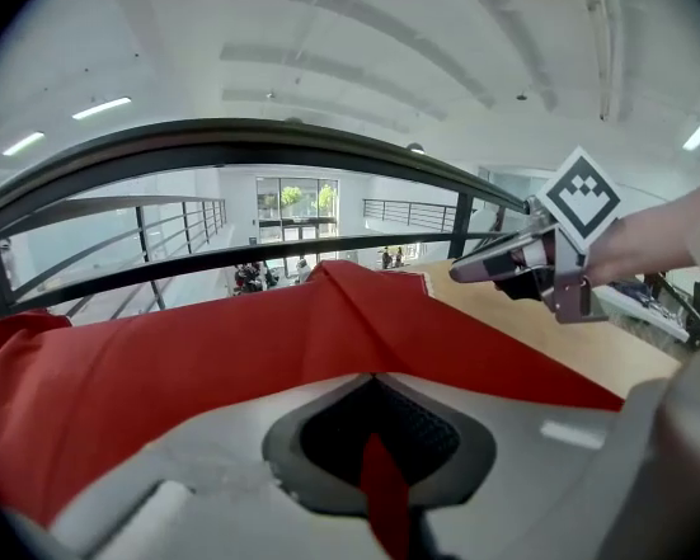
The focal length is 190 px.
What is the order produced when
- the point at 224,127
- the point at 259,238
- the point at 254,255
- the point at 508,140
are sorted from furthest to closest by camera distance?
the point at 259,238, the point at 508,140, the point at 254,255, the point at 224,127

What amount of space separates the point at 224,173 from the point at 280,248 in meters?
7.564

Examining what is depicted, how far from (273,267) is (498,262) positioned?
831.1 centimetres

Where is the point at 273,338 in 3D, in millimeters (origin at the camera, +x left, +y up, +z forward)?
(77, -59, 184)

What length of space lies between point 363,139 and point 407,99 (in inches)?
209.19

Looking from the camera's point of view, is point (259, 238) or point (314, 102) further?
point (259, 238)

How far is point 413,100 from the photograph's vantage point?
349.6cm

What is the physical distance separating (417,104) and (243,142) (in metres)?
5.680

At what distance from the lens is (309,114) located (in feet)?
14.166

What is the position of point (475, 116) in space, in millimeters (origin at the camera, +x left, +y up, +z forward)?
(-3111, 4225, 3355)

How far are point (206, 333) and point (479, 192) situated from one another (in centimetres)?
84.7

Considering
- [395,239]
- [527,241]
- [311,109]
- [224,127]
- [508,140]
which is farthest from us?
[311,109]

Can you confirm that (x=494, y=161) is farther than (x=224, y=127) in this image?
Yes

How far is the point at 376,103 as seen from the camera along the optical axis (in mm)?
3842

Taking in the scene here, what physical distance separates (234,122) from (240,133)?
0.069 ft

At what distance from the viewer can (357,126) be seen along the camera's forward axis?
497.0 cm

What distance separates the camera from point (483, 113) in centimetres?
317.4

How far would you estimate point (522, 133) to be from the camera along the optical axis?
2681mm

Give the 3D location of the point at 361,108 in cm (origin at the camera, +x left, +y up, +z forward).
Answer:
(-21.0, 463.0, 412.8)

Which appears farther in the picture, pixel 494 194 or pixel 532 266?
pixel 494 194

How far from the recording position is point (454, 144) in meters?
4.165

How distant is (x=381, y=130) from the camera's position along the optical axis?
509.4cm

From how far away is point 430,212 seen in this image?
5.686m
